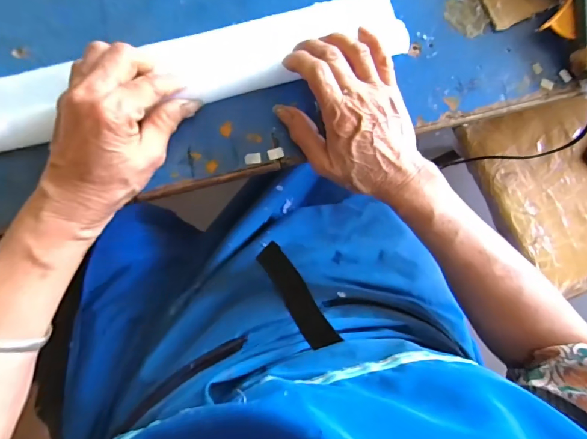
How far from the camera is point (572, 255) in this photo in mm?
515

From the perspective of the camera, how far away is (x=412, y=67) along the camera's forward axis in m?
0.310

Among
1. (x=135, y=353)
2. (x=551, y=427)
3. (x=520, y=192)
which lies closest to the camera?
(x=551, y=427)

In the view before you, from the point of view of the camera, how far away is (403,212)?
29.1 cm

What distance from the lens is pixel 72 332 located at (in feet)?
1.277

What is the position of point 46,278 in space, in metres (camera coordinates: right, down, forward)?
(-0.150, 0.035, 0.256)

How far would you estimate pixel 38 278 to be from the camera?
254 millimetres

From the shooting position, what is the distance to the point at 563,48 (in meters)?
0.304

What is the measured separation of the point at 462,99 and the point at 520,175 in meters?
0.296

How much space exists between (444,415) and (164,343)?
9.63 inches

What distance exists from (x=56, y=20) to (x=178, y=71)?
10.9cm

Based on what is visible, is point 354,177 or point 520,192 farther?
point 520,192

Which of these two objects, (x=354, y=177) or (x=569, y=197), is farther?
(x=569, y=197)

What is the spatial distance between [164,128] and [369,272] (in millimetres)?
241

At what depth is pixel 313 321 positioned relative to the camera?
11.45 inches

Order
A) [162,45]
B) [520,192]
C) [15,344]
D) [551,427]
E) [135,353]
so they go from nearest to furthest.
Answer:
[551,427], [15,344], [162,45], [135,353], [520,192]

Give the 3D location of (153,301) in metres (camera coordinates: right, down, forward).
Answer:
(-0.130, 0.076, 0.385)

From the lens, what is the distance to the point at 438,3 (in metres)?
0.307

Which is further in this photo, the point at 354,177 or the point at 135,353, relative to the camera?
the point at 135,353

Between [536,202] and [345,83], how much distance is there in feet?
1.406

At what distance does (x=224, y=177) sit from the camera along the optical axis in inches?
12.03

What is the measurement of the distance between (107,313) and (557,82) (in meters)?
0.480

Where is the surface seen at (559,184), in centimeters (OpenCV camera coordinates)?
(40.8, -5.3, 52.2)
